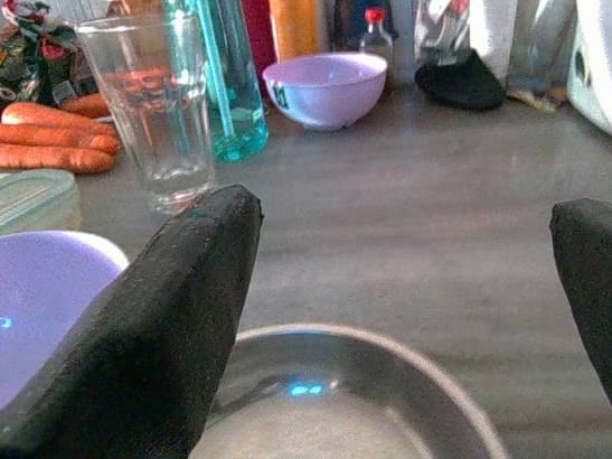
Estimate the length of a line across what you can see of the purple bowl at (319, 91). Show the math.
Physical size ~ 12.1 cm
Endpoints: (269, 91), (382, 91)
Size in pixels = 382 - 269 = 113 px
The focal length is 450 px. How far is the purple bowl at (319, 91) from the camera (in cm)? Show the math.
Distance = focal length * physical size / size in pixels = 450 * 12.1 / 113 = 48.2 cm
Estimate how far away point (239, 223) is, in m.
0.09
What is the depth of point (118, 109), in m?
0.33
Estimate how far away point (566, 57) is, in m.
0.57
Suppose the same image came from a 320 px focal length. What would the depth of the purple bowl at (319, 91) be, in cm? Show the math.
Distance = focal length * physical size / size in pixels = 320 * 12.1 / 113 = 34.3 cm
